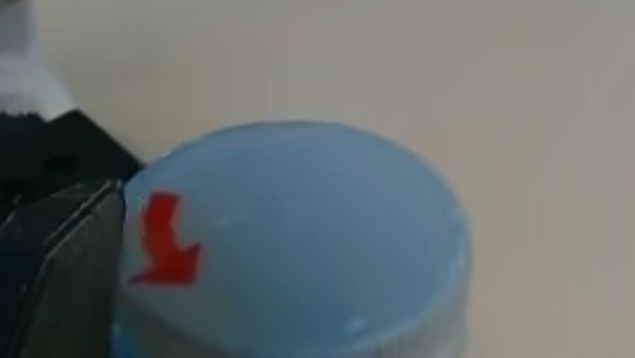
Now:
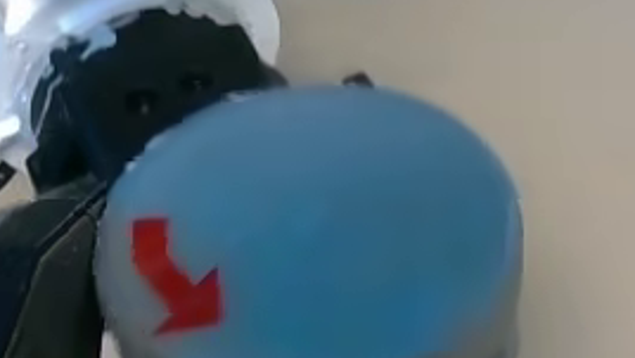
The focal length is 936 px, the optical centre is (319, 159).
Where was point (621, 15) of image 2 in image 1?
[399, 86]
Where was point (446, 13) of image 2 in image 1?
[229, 98]
